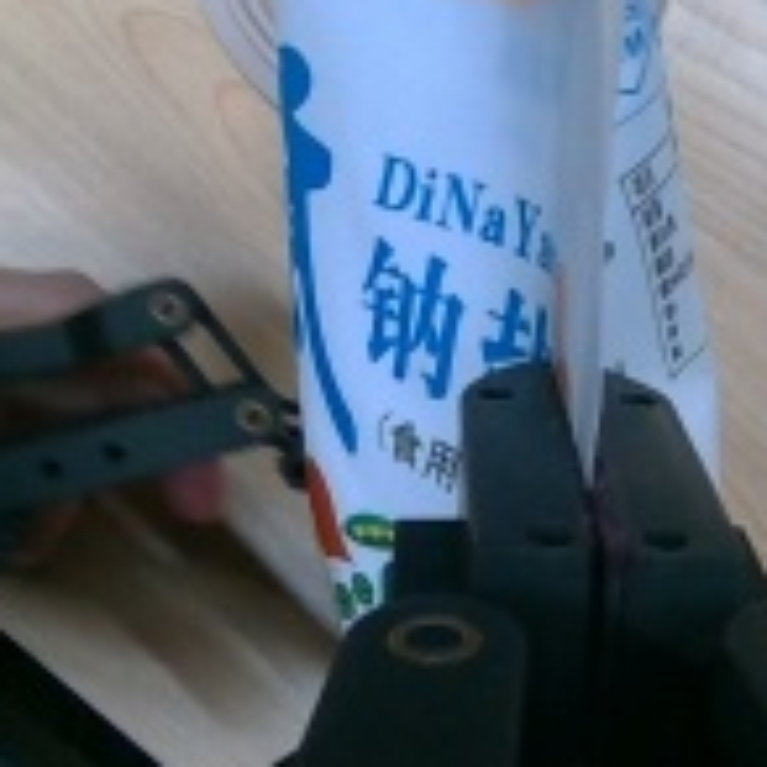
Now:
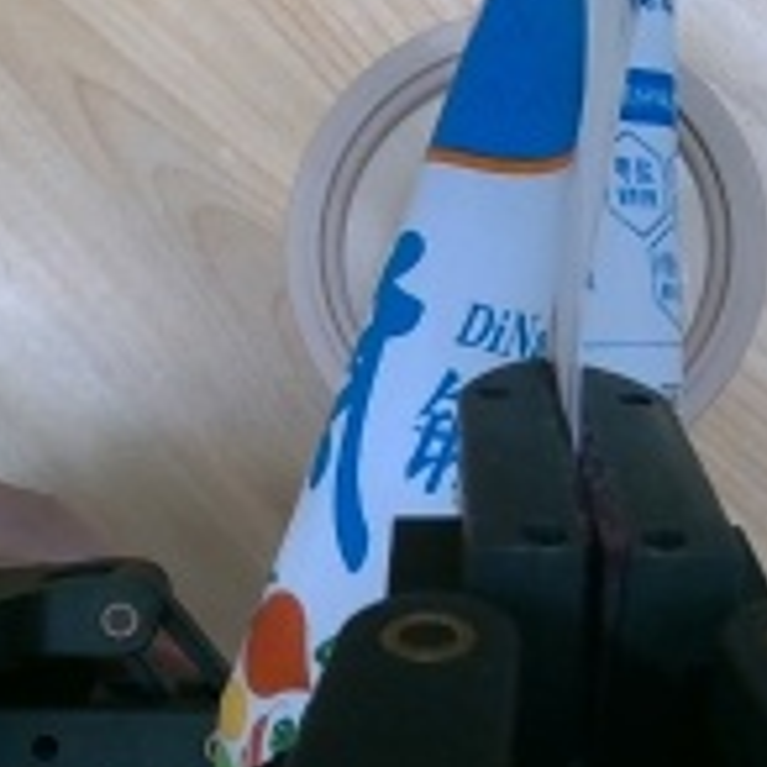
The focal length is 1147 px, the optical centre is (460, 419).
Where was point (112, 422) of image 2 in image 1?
[72, 243]
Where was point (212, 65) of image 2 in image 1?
out of view
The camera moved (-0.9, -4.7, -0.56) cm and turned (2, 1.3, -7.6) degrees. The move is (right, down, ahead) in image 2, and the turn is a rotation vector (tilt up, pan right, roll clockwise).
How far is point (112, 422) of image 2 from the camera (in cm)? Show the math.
Match in image 1: (72, 243)
Lens distortion: small
Without the rotation = (72, 243) rotated by (-2, -1.3, 7.6) degrees = (69, 231)
Shift in y = 231 - 422 = -191 px
Pixels from centre = 231 - 419 = -188 px
Depth = (focal length * move down - pixels from centre * move ahead) / shift = (1147 * (-4.7) - (-188) * (-0.56)) / (-191) = (-5390.9 - 105.28) / (-191) = -5496.18 / (-191) = 28.8 cm
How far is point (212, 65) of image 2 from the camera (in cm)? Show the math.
Match in image 1: out of view, so can't triangulate
Estimated depth: about 28.5 cm
